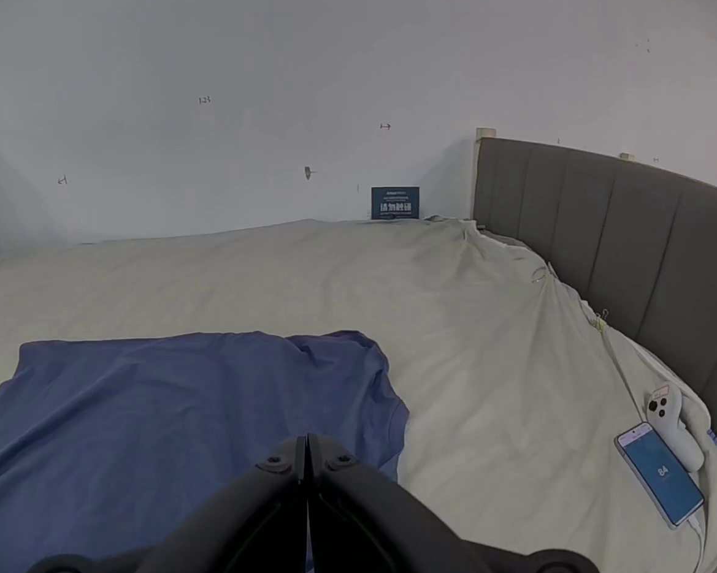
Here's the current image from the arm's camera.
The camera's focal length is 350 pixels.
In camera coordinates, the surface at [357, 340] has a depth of 527 mm.
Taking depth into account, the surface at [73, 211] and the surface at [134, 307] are 868 mm apart.
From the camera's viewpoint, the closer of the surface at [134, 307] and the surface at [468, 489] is the surface at [468, 489].
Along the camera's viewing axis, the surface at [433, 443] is 374 mm out.
